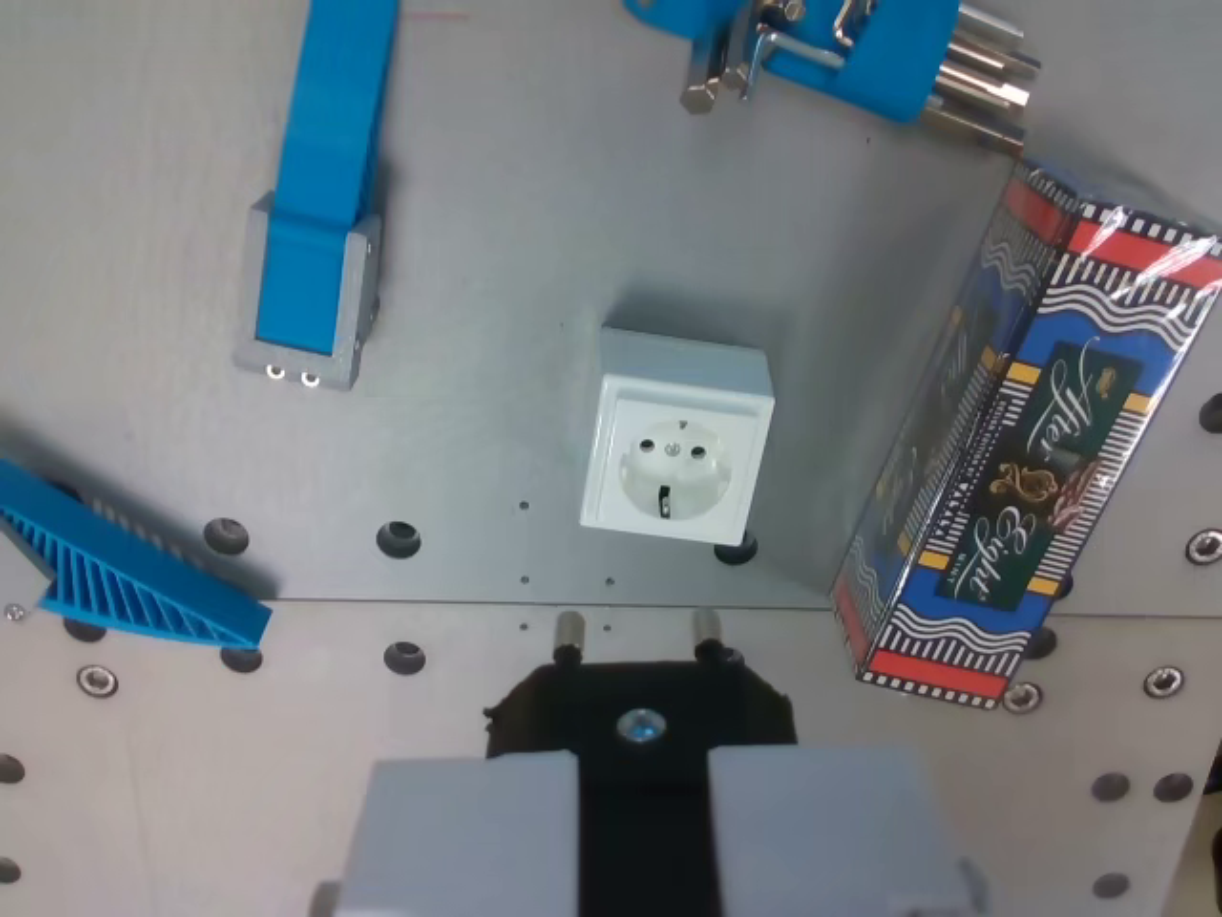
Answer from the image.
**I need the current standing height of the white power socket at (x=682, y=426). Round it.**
about 5 centimeters

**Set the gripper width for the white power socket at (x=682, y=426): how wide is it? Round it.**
about 6 centimeters

